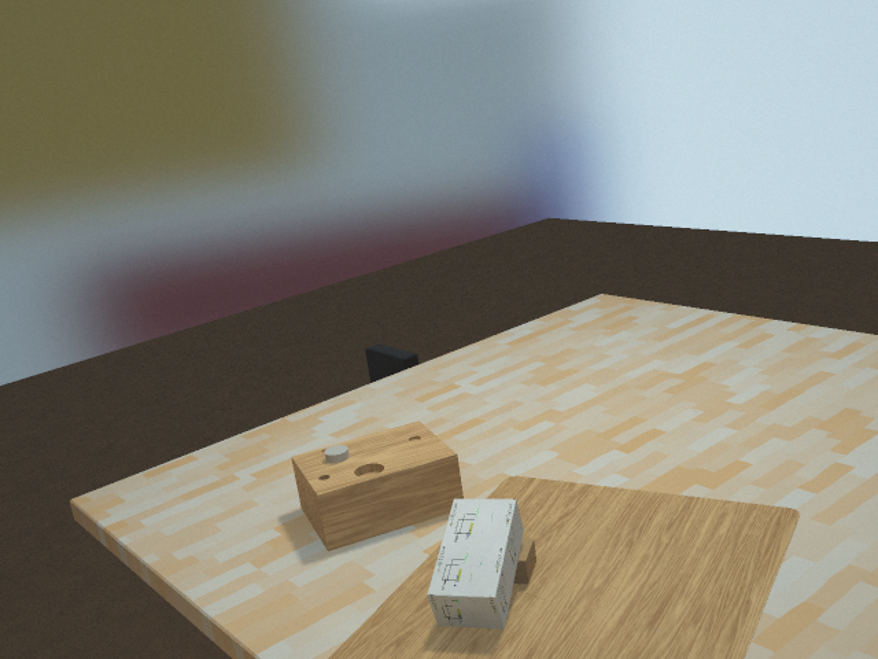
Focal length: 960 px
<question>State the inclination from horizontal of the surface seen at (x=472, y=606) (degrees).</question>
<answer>About 71 degrees</answer>
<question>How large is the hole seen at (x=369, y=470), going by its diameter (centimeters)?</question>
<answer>About 3 cm</answer>
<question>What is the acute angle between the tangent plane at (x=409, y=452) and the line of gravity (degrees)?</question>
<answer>About 90 degrees</answer>
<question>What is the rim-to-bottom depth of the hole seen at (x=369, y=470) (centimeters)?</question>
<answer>About 1 cm</answer>
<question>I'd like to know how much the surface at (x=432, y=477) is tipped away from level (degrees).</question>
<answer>About 90 degrees</answer>
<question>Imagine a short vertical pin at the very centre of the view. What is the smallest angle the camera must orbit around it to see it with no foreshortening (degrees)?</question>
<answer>About 17 degrees</answer>
